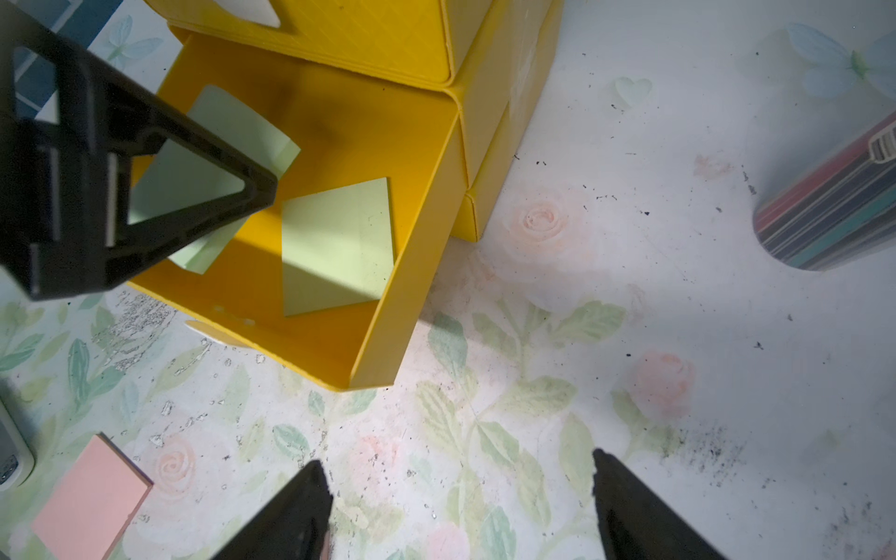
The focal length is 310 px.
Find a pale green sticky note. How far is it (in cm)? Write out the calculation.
Position in the image: (337, 224)
Opposite edges: (331, 190), (340, 305)
Size in the image = sqrt((340 - 331)^2 + (305 - 190)^2) = 115 px
Actual size ≈ 7.5 cm
Distance = focal length * actual size / size in the image = 310 * 7.5 / 115 = 20.2 cm
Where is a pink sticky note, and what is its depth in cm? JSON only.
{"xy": [85, 516], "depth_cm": 26.1}
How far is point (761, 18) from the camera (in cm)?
30.9
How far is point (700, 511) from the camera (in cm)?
20.7
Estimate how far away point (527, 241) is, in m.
0.277
